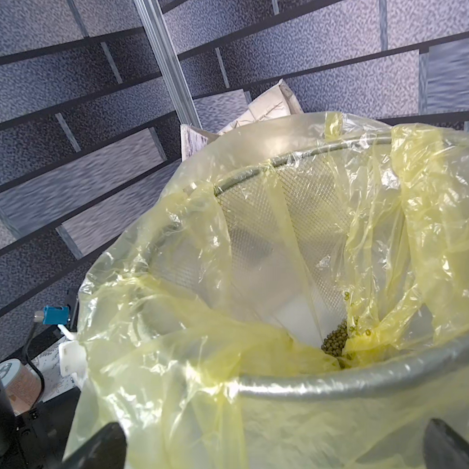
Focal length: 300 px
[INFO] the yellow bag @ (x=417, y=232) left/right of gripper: Right.
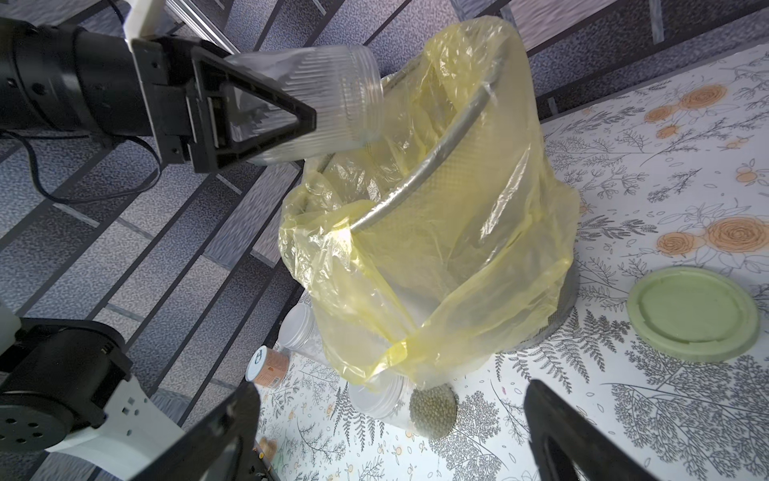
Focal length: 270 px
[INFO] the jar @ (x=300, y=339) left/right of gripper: Left.
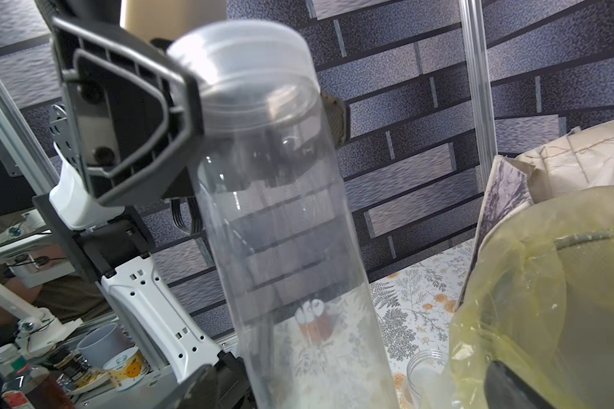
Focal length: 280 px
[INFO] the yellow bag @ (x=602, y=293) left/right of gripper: Right.
